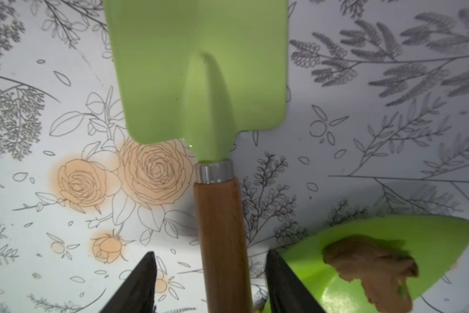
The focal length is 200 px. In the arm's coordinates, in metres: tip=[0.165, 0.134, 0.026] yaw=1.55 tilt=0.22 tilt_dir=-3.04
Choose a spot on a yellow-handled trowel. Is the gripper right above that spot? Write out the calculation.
Yellow-handled trowel: pixel (429, 234)
Where the gripper would land: (210, 262)
Gap right in the picture ≈ 0.104 m
Gap up in the picture ≈ 0.012 m
Picture right, in the arm's axes = (cos(yaw), sin(yaw)) = (cos(1.55), sin(1.55)) = (0.021, 1.000)
Picture up, in the arm's axes = (-sin(yaw), cos(yaw)) = (-1.000, 0.021)
Move = gap right · picture right + gap up · picture up = 0.104 · (0.021, 1.000) + 0.012 · (-1.000, 0.021) = (-0.010, 0.104) m
Goal = tip + move = (0.165, 0.134) + (-0.010, 0.104) = (0.155, 0.238) m
Distance to move = √((-0.010)² + 0.104²) = 0.104 m
Lined up (within 0.02 m)? 0.104 ≥ 0.02, so no
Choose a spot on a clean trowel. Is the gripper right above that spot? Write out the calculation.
Clean trowel: pixel (199, 47)
Where the gripper would land: (210, 262)
Gap right in the picture ≈ -0.006 m
Gap up in the picture ≈ 0.090 m
Picture right, in the arm's axes = (cos(yaw), sin(yaw)) = (cos(1.55), sin(1.55)) = (0.021, 1.000)
Picture up, in the arm's axes = (-sin(yaw), cos(yaw)) = (-1.000, 0.021)
Move = gap right · picture right + gap up · picture up = -0.006 · (0.021, 1.000) + 0.090 · (-1.000, 0.021) = (-0.090, -0.004) m
Goal = tip + move = (0.165, 0.134) + (-0.090, -0.004) = (0.075, 0.130) m
Distance to move = √((-0.090)² + (-0.004)²) = 0.090 m
Lined up (within 0.02 m)? 0.090 ≥ 0.02, so no
